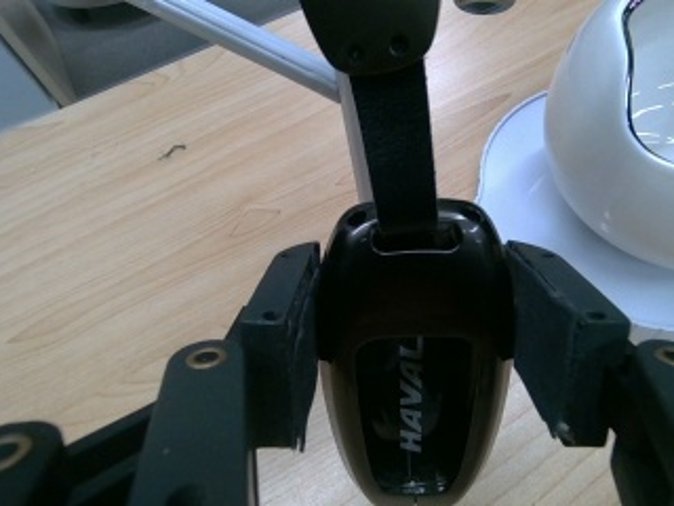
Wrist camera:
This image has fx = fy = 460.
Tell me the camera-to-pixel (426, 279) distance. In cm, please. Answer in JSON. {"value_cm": 9.0}
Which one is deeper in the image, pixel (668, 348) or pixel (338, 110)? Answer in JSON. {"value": "pixel (338, 110)"}
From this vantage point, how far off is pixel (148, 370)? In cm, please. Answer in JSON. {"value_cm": 22.9}
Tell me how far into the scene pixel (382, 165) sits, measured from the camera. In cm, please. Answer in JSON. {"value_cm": 8.2}
